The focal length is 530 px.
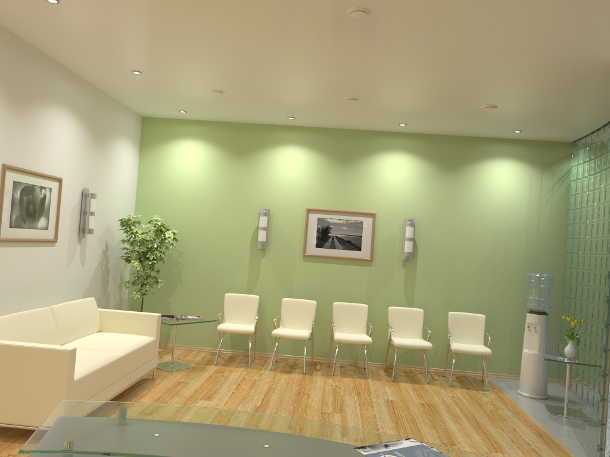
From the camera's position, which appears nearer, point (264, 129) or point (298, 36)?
point (298, 36)

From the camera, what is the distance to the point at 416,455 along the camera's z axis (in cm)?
141

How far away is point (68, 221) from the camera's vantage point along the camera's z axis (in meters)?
5.88

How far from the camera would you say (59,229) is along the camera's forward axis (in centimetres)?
571

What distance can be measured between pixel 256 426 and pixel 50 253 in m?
4.77

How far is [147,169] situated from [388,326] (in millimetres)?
4139

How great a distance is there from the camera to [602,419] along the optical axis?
425 cm

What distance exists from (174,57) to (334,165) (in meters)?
3.13

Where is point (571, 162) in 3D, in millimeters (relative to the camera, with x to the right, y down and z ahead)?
(3715, -926, 7361)

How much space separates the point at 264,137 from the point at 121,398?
406cm

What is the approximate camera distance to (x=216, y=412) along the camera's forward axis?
165 cm

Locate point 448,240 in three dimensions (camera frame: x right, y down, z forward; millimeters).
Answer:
(2022, 164, 7456)

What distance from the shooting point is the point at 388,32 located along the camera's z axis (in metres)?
4.08

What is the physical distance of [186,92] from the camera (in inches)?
247

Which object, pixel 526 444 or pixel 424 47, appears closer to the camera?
pixel 424 47

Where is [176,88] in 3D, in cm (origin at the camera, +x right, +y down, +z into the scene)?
(-149, -162, 612)

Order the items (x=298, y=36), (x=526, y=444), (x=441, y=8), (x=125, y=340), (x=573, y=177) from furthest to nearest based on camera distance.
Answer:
1. (x=573, y=177)
2. (x=125, y=340)
3. (x=526, y=444)
4. (x=298, y=36)
5. (x=441, y=8)

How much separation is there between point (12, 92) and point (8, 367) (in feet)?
7.96

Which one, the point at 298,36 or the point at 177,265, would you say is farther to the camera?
the point at 177,265

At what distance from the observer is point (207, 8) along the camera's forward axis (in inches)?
153

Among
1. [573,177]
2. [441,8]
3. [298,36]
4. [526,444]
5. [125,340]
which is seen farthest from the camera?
[573,177]

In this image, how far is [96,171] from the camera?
6476 millimetres

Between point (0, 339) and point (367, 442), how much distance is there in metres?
3.80
